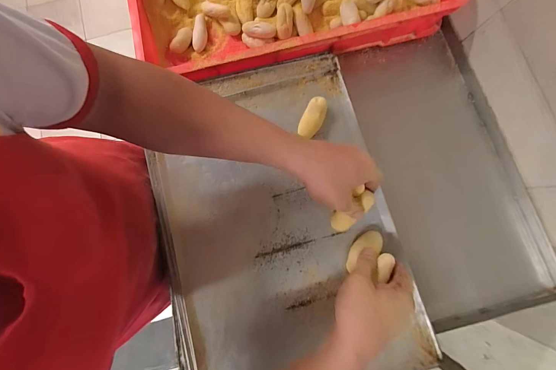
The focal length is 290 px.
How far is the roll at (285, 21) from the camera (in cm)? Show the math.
Edge pixels: (285, 2), (284, 40)
Real span ≈ 7.2 cm
Span in pixels = √((285 − 284)² + (40 − 2)²) = 38 px
Depth = focal length × real span / span in pixels = 290 × 7.2 / 38 = 54.9 cm
